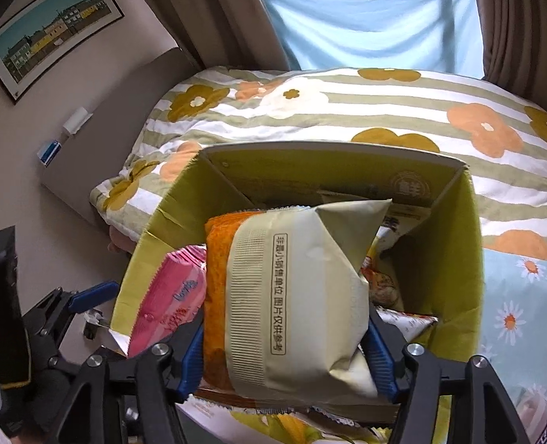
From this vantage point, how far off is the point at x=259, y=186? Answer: 31.1 cm
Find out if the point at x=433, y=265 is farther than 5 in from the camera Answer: Yes
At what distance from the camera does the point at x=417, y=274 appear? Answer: 21.9 cm
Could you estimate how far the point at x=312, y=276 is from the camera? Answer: 8.1 cm
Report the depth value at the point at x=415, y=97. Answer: 66.6 cm
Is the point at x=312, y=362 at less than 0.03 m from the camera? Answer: No
